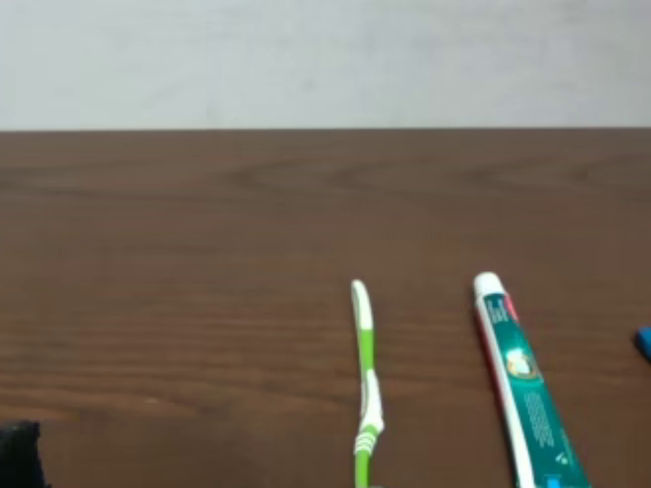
Order the surface at <328, 62> and the surface at <189, 475> by distance to the camera: which is closest?
The surface at <189, 475>
